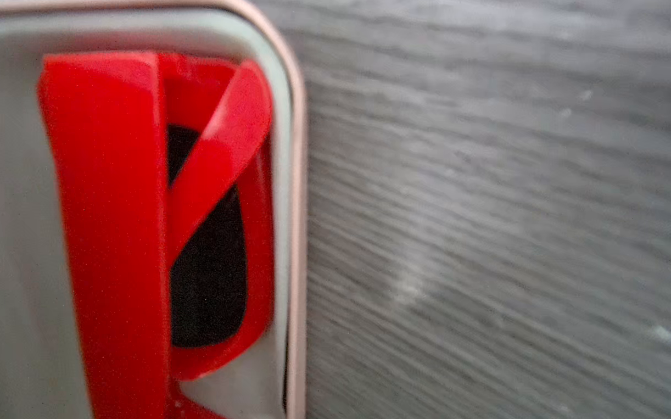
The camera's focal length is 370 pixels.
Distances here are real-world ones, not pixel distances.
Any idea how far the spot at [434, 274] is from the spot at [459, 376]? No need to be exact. approx 2 cm
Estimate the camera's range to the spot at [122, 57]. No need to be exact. Maybe 6 cm.
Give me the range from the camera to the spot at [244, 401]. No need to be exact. Estimated at 9 cm.
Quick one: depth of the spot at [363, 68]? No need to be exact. The depth is 6 cm.
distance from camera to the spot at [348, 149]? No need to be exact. Maybe 7 cm.
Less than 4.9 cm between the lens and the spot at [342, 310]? No.
